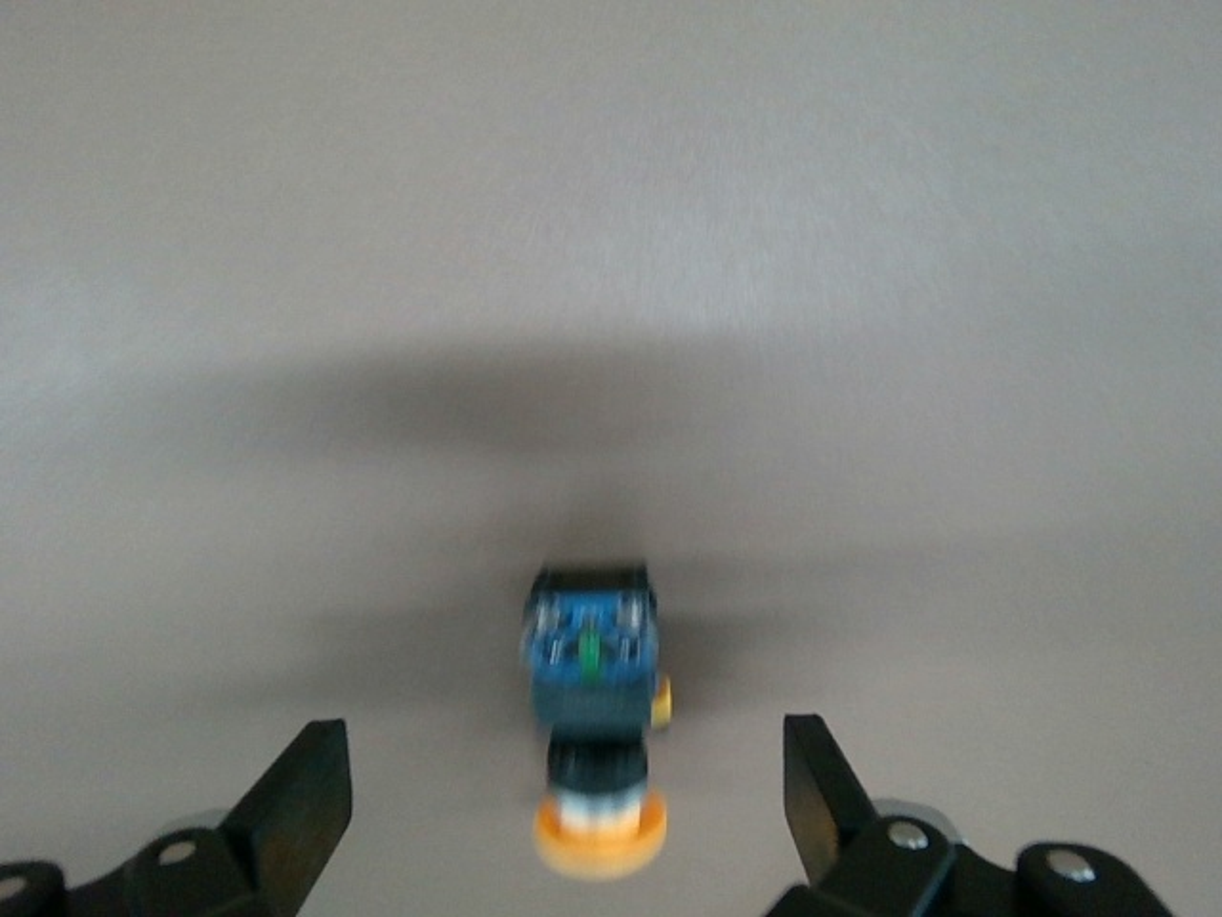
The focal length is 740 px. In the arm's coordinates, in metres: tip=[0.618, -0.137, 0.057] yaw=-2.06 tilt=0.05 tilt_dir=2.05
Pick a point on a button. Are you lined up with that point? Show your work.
Button: at (594, 719)
Where the gripper would land: (577, 665)
Gap right in the picture: about 0.005 m
Gap up in the picture: about -0.016 m
Picture right, in the arm's axes = (cos(yaw), sin(yaw)) = (cos(-2.06), sin(-2.06)) = (-0.470, -0.883)
Picture up, in the arm's axes = (-sin(yaw), cos(yaw)) = (0.883, -0.470)
Move = gap right * picture right + gap up * picture up = 0.005 * (-0.470, -0.883) + (-0.016) * (0.883, -0.470) = (-0.016, 0.003) m
Target = tip + move = (0.618, -0.137) + (-0.016, 0.003) = (0.602, -0.134) m
Distance to move = sqrt((-0.016)^2 + 0.003^2) = 0.016 m
Lined up (within 0.02 m)? 0.016 < 0.02, so yes
